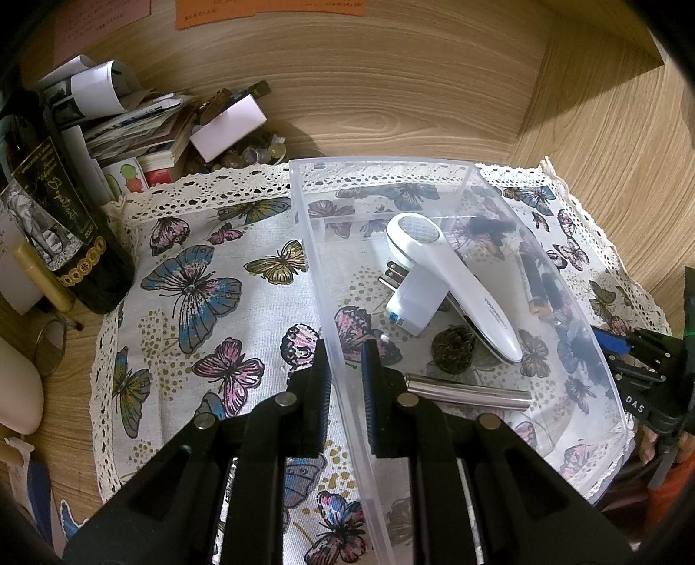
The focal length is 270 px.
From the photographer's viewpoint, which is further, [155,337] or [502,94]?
[502,94]

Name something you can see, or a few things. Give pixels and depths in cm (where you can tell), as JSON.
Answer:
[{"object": "small pinecone", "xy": [454, 350], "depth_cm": 16.8}, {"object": "white lint shaver", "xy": [456, 278], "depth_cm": 18.3}, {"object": "butterfly-print cloth", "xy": [196, 283], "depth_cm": 18.7}, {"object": "clear plastic bin", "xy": [382, 162]}, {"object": "metal tube", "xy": [469, 393], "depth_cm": 14.7}, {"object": "wine bottle", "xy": [65, 226]}]

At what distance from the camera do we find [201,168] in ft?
0.699

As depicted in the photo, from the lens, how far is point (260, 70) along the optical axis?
0.217 m

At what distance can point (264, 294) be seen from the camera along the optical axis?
0.190 metres

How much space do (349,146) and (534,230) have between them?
10.69 inches

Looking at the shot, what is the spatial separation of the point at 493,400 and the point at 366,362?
0.368 feet

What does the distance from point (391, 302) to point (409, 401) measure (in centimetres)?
9.3

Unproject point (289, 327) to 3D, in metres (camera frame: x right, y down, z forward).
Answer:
(-0.040, 0.032, 0.176)

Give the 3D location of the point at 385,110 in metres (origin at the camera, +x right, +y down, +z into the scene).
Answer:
(0.050, -0.225, 0.299)

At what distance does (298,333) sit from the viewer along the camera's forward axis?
0.175 m

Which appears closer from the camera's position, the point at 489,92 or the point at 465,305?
the point at 465,305

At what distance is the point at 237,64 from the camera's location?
0.201 metres

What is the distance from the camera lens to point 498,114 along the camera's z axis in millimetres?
324

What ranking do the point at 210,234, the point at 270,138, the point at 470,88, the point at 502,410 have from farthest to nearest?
1. the point at 470,88
2. the point at 270,138
3. the point at 210,234
4. the point at 502,410

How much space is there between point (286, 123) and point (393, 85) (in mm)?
145

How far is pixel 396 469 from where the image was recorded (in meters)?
0.128

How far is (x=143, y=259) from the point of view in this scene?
7.86 inches
